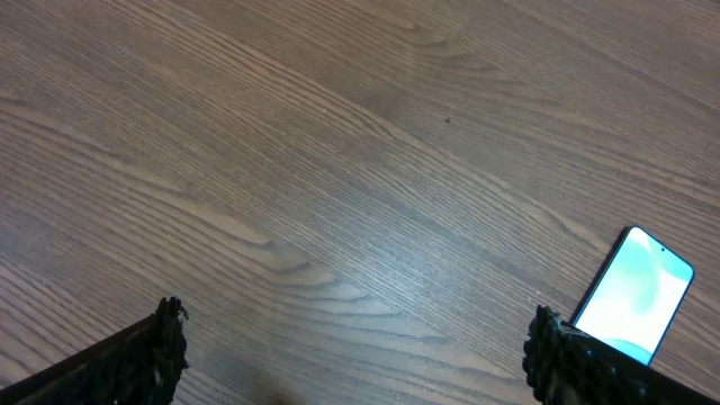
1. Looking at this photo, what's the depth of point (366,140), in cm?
Point (366,140) sits 36.7cm from the camera.
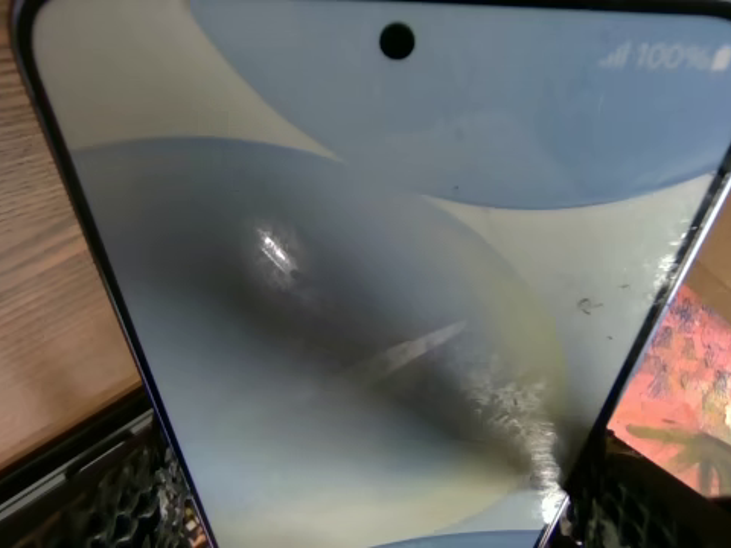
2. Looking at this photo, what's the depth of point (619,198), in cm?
Point (619,198) sits 5.9cm from the camera.
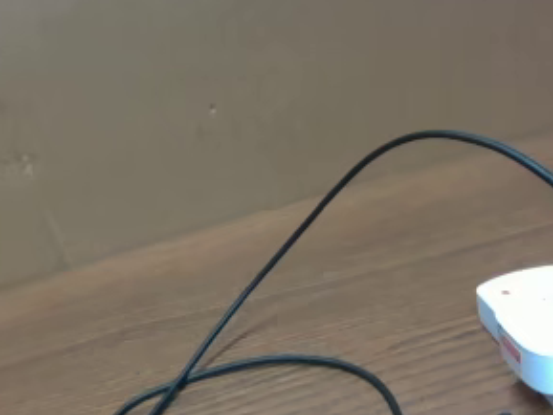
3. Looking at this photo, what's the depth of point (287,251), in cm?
Point (287,251) sits 54.8cm from the camera.
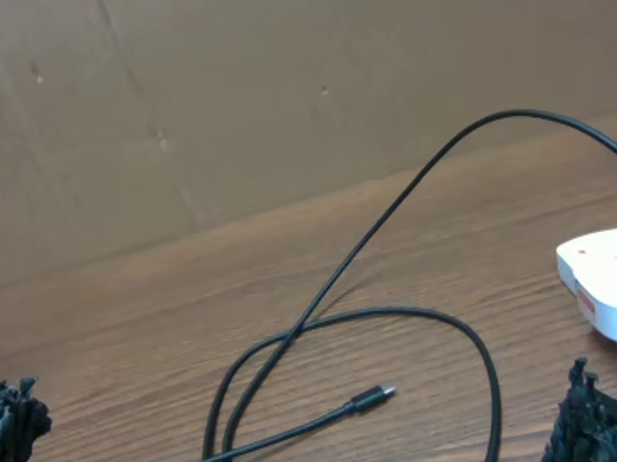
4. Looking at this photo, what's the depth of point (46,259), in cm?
Point (46,259) sits 68.3cm from the camera.
